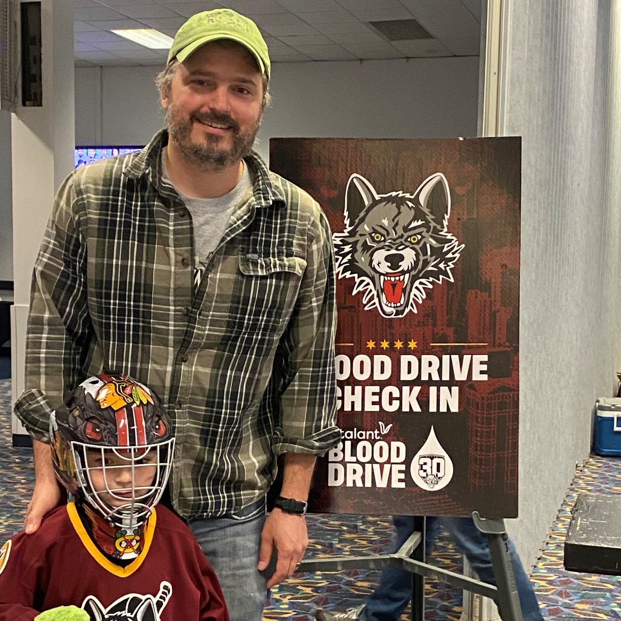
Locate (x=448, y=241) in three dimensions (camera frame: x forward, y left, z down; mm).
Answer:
(1917, -313, -155)

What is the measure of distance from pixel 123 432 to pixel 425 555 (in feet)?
4.35

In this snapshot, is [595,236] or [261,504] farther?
[595,236]

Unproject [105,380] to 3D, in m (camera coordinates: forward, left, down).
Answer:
(1.40, 0.34, 0.12)

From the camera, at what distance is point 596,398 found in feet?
20.0

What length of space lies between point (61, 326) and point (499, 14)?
1.75m

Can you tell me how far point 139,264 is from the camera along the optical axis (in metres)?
1.54

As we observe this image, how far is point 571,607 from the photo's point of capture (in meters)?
3.15

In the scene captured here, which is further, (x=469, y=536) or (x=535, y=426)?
(x=535, y=426)

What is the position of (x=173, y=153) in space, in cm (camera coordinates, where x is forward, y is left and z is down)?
(155, 25, -29)

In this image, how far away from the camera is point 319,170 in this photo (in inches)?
75.4

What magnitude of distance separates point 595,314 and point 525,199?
293 cm

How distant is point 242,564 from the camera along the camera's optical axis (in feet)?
5.31

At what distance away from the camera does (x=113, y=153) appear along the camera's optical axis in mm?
11062

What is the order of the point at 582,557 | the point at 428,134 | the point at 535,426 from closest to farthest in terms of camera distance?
the point at 582,557, the point at 535,426, the point at 428,134

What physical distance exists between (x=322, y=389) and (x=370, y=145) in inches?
23.6

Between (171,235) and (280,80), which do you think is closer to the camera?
(171,235)

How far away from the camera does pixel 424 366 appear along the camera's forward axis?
1914 millimetres

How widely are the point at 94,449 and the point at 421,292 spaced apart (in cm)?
87

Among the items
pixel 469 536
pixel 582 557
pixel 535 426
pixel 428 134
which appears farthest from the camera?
pixel 428 134

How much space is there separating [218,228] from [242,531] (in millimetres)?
575

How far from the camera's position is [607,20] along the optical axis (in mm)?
5613

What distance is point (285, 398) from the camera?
166 centimetres
